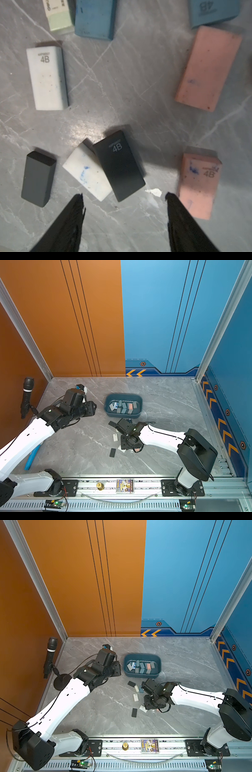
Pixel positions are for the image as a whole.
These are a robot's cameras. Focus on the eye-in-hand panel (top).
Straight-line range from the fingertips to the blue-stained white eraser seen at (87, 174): 1.9 inches.
